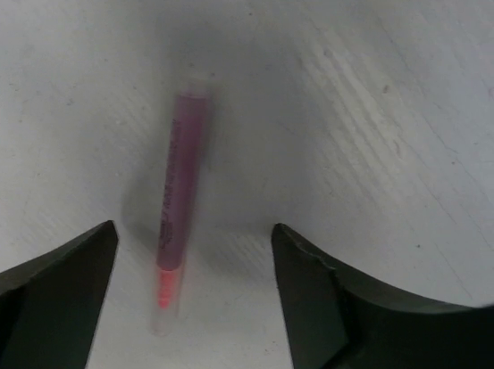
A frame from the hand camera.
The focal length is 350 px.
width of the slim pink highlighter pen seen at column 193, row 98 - 1.3 cm
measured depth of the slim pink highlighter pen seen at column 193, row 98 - 13.3 cm
